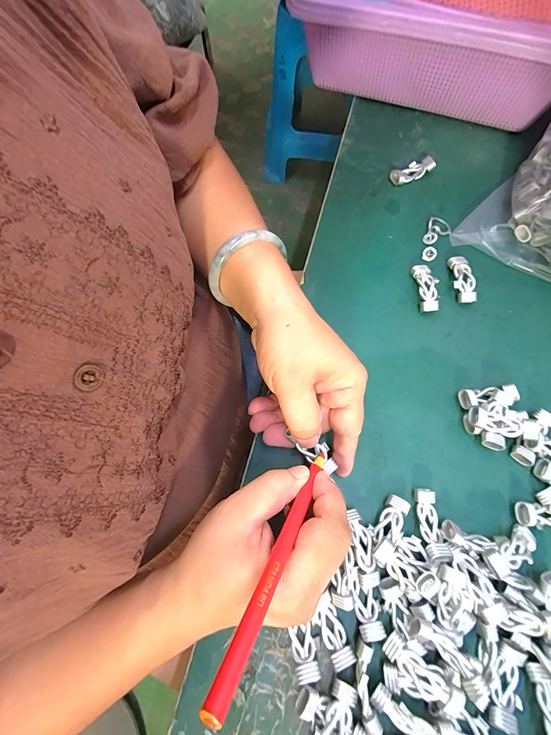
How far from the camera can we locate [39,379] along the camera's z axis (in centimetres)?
13.3

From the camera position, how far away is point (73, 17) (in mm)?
130

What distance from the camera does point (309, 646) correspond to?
20.1 cm

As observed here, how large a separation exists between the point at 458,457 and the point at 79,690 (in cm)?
27.8

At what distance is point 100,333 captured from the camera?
0.15 m

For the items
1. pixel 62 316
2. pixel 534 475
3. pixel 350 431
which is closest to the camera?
pixel 62 316

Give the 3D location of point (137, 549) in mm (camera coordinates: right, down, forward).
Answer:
(-78, 103, 177)

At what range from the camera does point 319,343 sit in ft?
0.64

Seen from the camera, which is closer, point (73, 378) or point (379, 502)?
point (73, 378)

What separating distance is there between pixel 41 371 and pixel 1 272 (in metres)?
0.04

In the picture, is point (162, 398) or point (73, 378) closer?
point (73, 378)

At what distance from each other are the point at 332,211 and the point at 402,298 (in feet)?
0.38

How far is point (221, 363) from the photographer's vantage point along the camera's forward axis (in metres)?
0.28

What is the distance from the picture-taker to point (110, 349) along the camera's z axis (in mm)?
155

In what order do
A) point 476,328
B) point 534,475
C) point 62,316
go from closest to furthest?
point 62,316 → point 534,475 → point 476,328

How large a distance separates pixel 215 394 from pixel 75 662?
18.4cm

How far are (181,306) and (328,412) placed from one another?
120 mm

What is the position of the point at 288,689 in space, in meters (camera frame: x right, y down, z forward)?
(0.008, 0.203, 0.198)

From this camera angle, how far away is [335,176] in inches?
12.98

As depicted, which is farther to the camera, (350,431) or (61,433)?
(350,431)

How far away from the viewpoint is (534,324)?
27.3 centimetres

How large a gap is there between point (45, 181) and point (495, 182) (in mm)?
389

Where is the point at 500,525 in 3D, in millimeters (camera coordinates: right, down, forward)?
(160, 112, 224)
